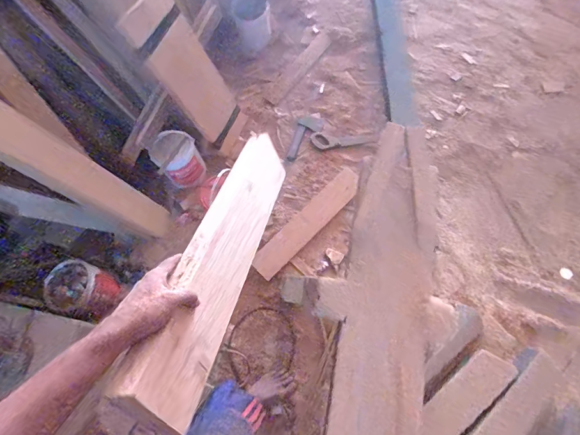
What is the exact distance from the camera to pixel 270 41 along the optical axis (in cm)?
177.7

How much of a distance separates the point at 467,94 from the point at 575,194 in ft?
2.038

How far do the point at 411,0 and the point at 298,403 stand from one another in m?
1.953

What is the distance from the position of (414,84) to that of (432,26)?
35.7cm

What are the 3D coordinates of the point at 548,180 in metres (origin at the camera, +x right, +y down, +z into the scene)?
(1.069, -0.155, 1.488)

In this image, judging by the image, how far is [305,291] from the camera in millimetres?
1386

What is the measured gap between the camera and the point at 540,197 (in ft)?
4.918

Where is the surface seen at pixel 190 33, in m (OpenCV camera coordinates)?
(-0.365, -0.674, 1.320)

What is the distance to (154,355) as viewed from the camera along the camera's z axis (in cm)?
42.0

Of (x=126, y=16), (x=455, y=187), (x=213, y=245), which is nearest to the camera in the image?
(x=213, y=245)

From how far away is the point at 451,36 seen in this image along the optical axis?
1763 millimetres

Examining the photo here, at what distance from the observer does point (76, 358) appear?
0.386m

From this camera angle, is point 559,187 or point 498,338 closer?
point 498,338

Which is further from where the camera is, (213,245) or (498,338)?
(498,338)

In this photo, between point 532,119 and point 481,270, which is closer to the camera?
point 481,270

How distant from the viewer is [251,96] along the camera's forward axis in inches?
69.66

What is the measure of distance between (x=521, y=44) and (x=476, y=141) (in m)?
0.568

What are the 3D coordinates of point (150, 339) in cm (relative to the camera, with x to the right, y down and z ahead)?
(-16.7, 14.5, 43.0)

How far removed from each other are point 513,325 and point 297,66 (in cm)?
145.2

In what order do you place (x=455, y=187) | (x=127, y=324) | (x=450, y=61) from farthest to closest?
(x=450, y=61) → (x=455, y=187) → (x=127, y=324)

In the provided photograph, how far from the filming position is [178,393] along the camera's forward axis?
44.6cm

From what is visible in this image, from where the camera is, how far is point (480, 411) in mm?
1033

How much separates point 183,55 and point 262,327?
1.062m
